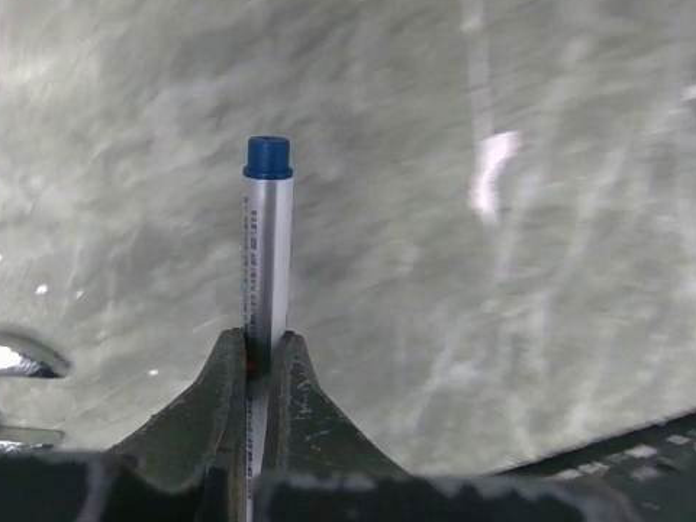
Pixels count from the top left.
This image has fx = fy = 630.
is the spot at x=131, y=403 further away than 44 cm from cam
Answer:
no
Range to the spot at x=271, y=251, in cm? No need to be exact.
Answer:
13 cm
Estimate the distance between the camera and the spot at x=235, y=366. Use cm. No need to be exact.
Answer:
11 cm
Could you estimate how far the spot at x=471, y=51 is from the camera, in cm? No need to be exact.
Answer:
20 cm
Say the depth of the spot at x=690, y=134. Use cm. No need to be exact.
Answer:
24 cm
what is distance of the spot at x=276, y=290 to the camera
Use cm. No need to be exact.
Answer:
14 cm
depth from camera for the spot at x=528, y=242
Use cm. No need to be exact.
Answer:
23 cm
